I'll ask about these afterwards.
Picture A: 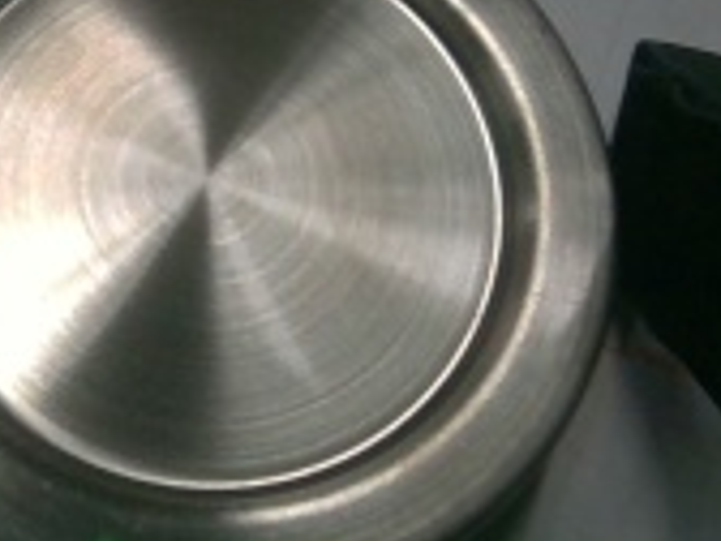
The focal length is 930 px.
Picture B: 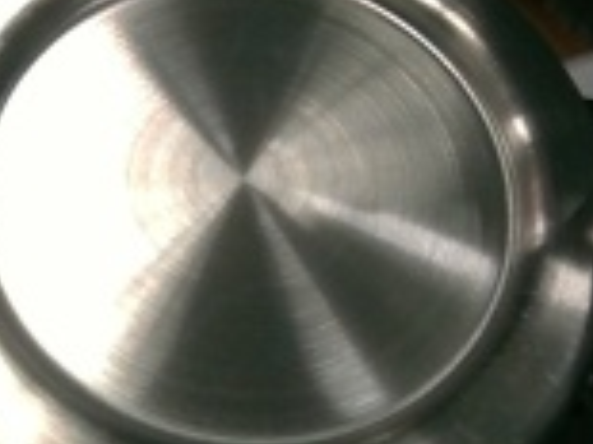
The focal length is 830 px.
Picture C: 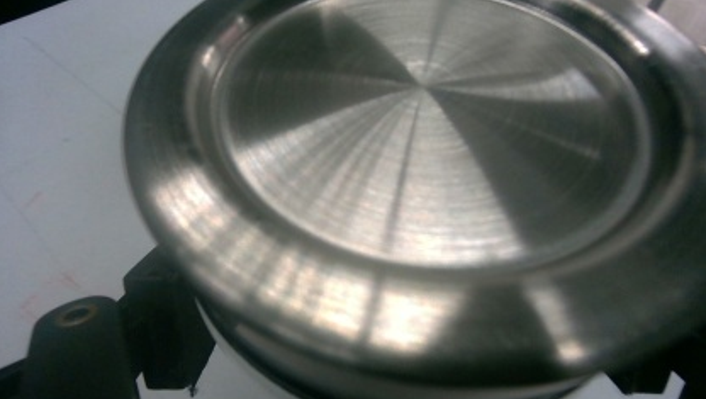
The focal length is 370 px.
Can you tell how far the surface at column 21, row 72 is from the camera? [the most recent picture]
33.0 centimetres.
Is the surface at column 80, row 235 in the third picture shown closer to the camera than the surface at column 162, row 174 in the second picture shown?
No.
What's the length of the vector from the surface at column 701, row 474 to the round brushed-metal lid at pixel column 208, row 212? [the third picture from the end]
5.8 centimetres.
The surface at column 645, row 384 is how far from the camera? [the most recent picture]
7.6 centimetres.
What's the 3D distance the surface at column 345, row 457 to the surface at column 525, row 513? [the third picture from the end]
3.3 centimetres.
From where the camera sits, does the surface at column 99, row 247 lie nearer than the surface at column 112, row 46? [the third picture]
Yes.
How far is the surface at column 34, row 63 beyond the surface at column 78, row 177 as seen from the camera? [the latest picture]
9.0 centimetres.
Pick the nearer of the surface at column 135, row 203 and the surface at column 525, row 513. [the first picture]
The surface at column 135, row 203.
